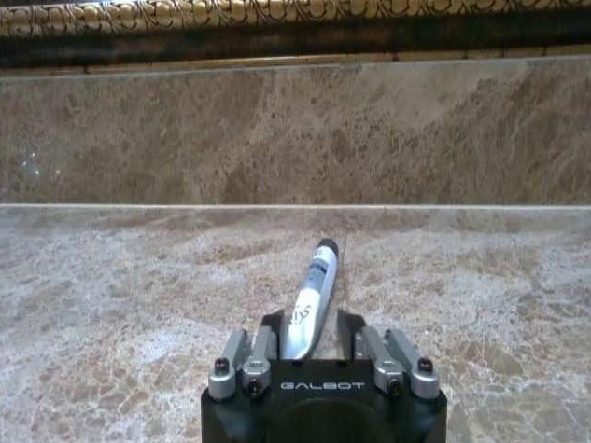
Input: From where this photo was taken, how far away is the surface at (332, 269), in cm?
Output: Looks like 25.0 centimetres.
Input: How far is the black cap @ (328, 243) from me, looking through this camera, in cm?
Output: It's 26.9 centimetres away.
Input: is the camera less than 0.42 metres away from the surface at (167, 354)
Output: yep
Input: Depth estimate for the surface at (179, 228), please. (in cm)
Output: Maybe 34.3 centimetres.
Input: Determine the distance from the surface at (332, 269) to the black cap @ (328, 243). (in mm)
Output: Around 24 millimetres, point to point.
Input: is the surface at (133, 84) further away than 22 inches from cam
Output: nope
